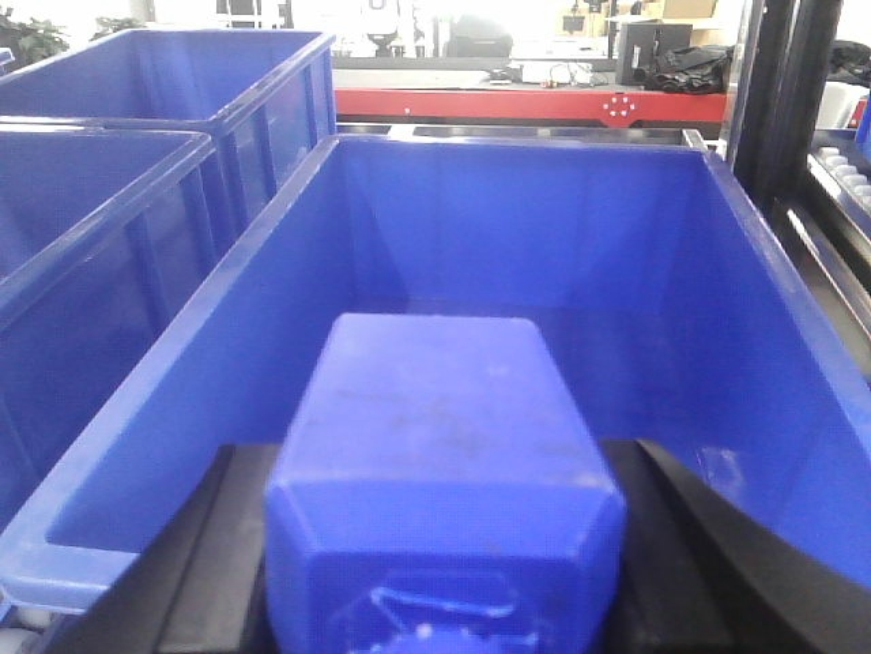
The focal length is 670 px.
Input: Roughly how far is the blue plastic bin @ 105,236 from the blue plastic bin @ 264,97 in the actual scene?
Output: Approximately 13.7 inches.
